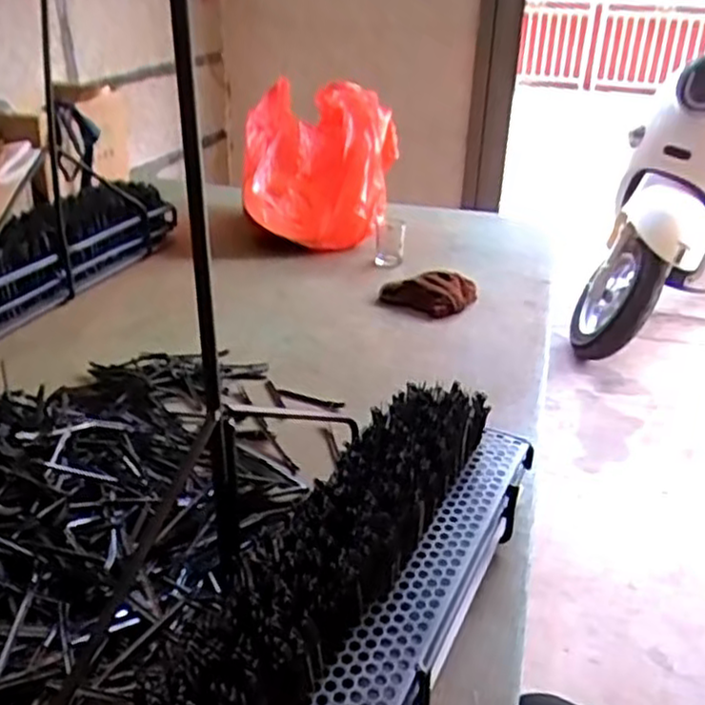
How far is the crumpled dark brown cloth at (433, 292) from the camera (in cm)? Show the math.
Edges: (378, 296), (477, 296)
Physical size ≈ 15.3 cm
Size in pixels = 477 - 378 = 99 px
Focal length ≈ 740 px
Depth = focal length · physical size / size in pixels = 740 · 15.3 / 99 = 114.4 cm
